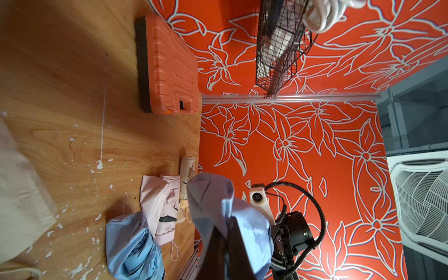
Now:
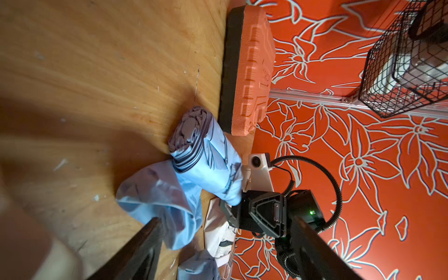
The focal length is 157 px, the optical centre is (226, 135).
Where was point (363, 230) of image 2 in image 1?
[299, 197]
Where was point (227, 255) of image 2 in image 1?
[171, 232]
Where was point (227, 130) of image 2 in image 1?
[148, 109]
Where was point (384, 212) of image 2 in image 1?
[310, 178]
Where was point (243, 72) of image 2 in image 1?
[152, 60]
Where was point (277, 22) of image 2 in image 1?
[190, 35]
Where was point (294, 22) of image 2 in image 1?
[203, 34]
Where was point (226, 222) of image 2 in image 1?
[161, 191]
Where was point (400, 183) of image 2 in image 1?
[315, 152]
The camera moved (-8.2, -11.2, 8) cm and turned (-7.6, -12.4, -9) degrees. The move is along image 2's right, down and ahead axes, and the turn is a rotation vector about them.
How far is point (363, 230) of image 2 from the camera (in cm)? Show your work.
In image 1: (299, 197)
Lens distortion: small, but non-square pixels can throw off triangulation
Depth by eye ≈ 64.7 cm
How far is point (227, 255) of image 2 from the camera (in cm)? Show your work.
In image 1: (171, 232)
Lens distortion: small, but non-square pixels can throw off triangulation
Depth by eye ≈ 38.3 cm
